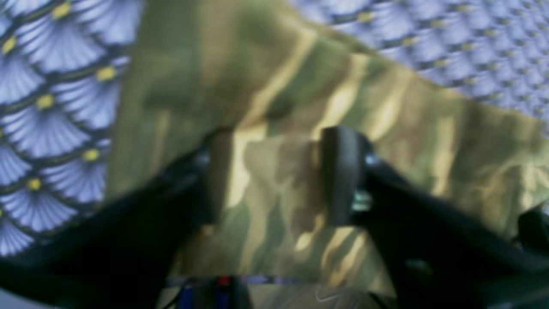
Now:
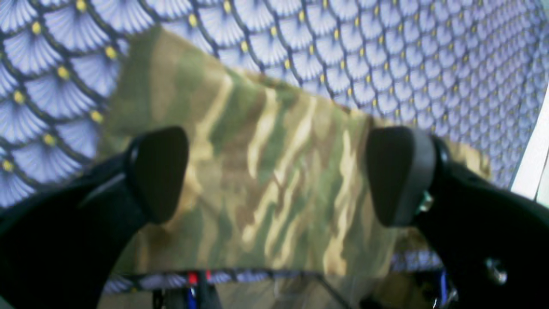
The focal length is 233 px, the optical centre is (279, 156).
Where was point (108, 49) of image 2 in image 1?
out of view
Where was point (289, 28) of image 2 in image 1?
out of view
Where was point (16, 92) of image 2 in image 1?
out of view
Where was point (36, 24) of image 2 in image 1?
out of view
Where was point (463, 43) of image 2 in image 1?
out of view
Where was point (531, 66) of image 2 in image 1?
out of view
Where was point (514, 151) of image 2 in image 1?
out of view
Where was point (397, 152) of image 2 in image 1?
on the gripper
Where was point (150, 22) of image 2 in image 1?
out of view
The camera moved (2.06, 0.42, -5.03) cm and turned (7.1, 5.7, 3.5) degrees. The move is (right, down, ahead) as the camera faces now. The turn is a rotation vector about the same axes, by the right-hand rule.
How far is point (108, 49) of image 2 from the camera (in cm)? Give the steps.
In image 1: out of view, so can't triangulate
Depth by eye ~ 14.0 cm
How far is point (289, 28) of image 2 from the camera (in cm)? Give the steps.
In image 1: out of view, so can't triangulate
Depth by eye ~ 18.6 cm
